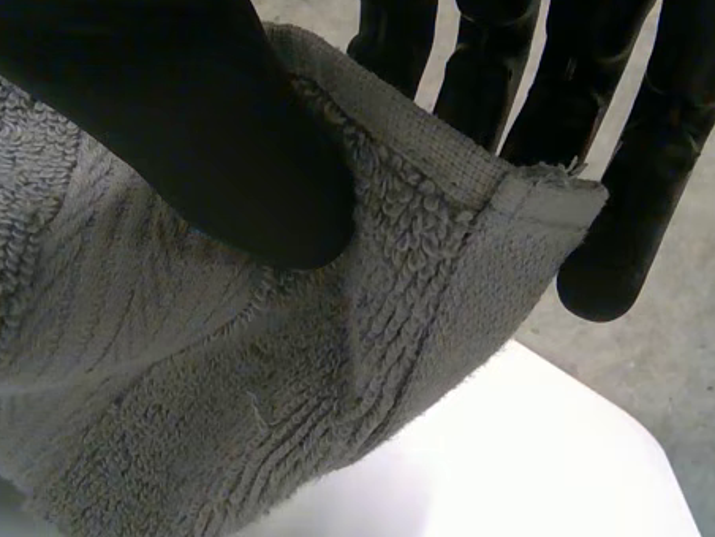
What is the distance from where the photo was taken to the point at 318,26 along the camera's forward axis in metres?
0.602

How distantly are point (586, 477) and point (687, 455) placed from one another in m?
0.264

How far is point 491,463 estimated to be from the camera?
35.7cm

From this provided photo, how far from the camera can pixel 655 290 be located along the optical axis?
0.574m

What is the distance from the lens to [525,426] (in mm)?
431

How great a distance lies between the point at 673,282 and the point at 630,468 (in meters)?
0.193

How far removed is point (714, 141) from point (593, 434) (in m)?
0.281

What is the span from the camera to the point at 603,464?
44.7 cm

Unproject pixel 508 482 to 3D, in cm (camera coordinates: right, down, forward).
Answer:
(8.7, 12.4, 34.9)

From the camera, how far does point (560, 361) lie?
2.008 ft

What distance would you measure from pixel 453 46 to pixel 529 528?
0.422m

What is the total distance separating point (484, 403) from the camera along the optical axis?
1.408ft

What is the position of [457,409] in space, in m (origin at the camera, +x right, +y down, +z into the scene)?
(0.065, 0.091, 0.396)

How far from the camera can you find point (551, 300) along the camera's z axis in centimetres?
60.5

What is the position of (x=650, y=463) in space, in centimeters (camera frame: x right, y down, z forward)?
(25.1, 16.7, 50.6)

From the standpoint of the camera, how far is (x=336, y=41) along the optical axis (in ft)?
1.974
